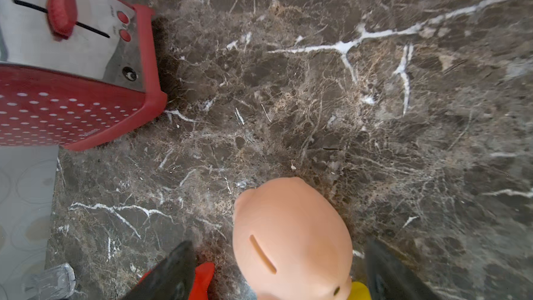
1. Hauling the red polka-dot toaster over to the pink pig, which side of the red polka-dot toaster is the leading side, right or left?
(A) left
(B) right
(B) right
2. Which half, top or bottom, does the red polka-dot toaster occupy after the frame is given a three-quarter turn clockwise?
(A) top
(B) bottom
(B) bottom
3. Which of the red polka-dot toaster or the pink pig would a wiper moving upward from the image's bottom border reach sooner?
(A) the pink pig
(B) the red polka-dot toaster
(A) the pink pig
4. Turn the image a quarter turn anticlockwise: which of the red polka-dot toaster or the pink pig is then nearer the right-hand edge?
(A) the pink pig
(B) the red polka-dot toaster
(A) the pink pig
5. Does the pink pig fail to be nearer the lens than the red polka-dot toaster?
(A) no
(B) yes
(A) no
